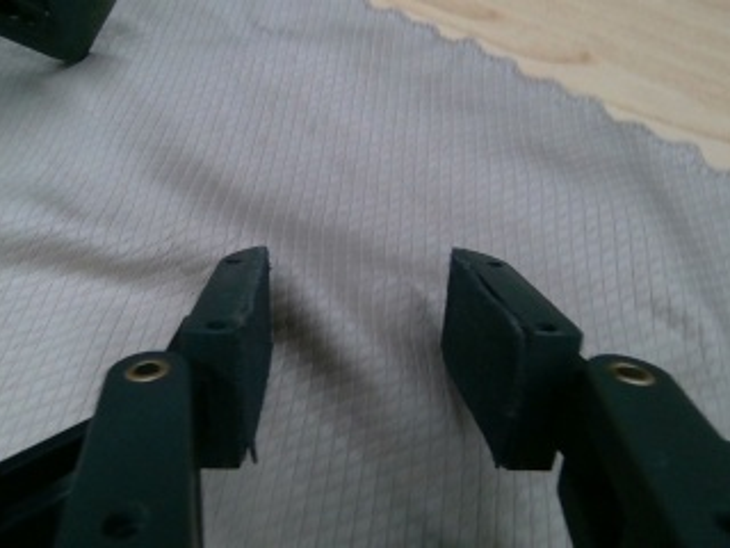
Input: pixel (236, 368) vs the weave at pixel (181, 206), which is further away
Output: The weave at pixel (181, 206)
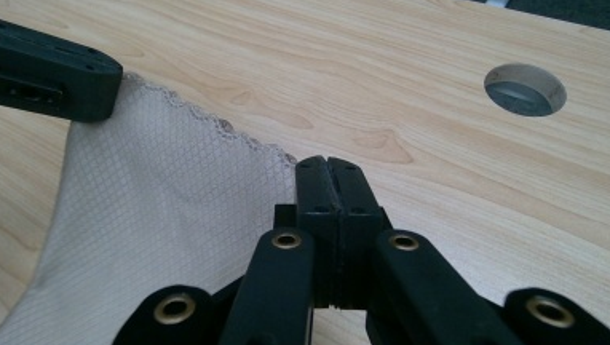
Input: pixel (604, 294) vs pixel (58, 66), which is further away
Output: Pixel (604, 294)
